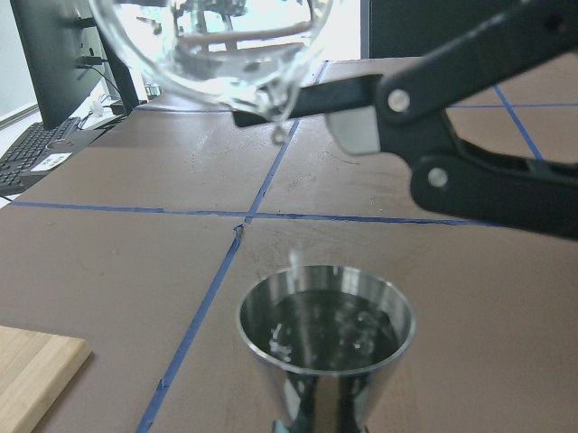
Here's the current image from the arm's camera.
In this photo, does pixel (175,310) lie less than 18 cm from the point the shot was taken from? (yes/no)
no
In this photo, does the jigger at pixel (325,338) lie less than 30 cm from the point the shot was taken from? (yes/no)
yes
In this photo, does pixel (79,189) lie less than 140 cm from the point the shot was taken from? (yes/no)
yes
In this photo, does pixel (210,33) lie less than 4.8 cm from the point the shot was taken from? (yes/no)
no
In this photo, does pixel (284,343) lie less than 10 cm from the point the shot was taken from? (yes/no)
no
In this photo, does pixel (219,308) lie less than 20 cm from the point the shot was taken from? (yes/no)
no
